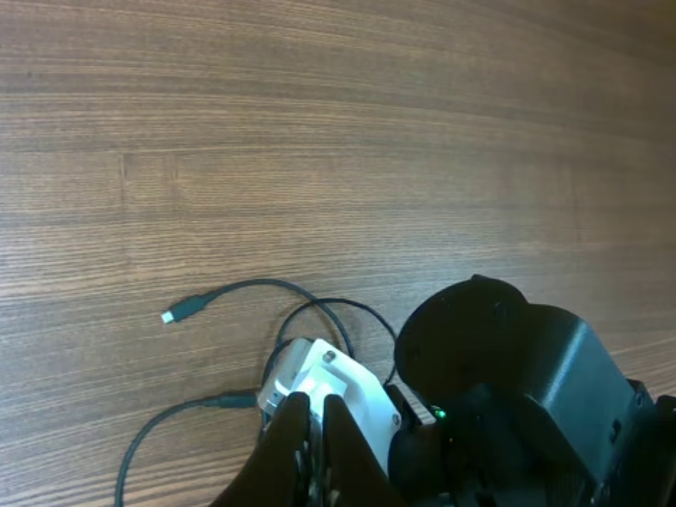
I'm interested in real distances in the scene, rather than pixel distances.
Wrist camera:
How much distance lies between the spot at (142, 431) and the spot at (193, 59), point to point? Tell me briefly.
Answer: About 0.282 metres, straight-line.
What's the range from the camera to the spot at (379, 61)? Tell me briefly.
Answer: Roughly 0.438 metres from the viewpoint.
Need to know the nearer one: the spot at (142, 431) or the spot at (638, 216). Answer in a sentence.
Answer: The spot at (142, 431) is closest.
Report the depth value at the spot at (47, 41). Answer in a sentence.
Answer: Its depth is about 0.313 metres.
Is it the case that the spot at (193, 59) is closer to the camera than the spot at (545, 95)? Answer yes or no.
Answer: yes
Now find how far the spot at (47, 41) is from the spot at (88, 290). Tell me briefly.
Answer: Around 0.179 metres, point to point.
Quick sanity check: the spot at (88, 290) more than 0.2 metres out from the camera? Answer yes or no.
Answer: yes
